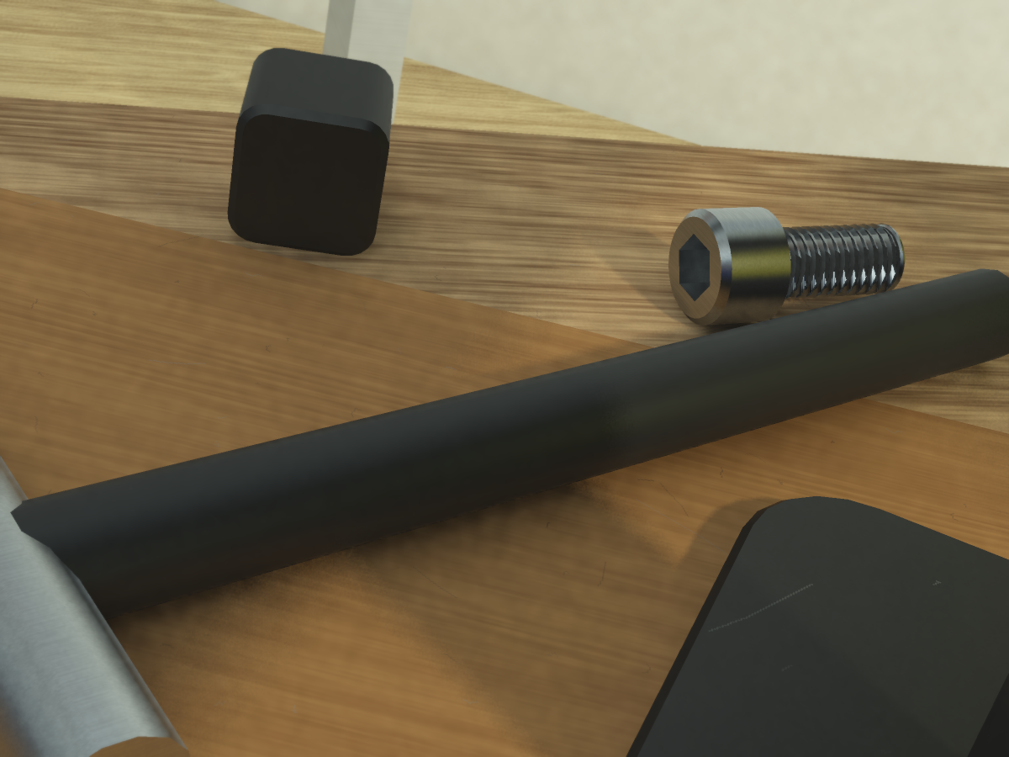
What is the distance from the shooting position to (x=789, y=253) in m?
0.42

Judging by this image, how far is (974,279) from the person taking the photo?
1.407ft

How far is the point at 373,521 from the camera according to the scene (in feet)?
1.05

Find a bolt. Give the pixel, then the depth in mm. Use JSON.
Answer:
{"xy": [773, 263], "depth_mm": 419}

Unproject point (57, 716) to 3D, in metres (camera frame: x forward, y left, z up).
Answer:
(0.248, 0.069, -0.052)

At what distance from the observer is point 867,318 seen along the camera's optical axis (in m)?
0.40

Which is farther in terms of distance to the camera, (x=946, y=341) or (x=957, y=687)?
(x=946, y=341)

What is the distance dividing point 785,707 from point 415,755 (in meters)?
0.07

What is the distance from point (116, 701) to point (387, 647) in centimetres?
7.0

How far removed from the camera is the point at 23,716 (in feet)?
0.82

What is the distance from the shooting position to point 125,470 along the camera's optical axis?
339 millimetres

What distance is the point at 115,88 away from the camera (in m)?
2.43

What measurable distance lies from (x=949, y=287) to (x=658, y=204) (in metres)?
0.10

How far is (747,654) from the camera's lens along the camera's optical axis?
31.2 centimetres

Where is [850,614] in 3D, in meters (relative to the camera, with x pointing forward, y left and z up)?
(0.328, -0.070, -0.048)

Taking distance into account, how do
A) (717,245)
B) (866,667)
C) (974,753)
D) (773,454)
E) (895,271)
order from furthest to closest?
(895,271) > (717,245) > (773,454) > (866,667) > (974,753)

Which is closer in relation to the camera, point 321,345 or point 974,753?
point 974,753
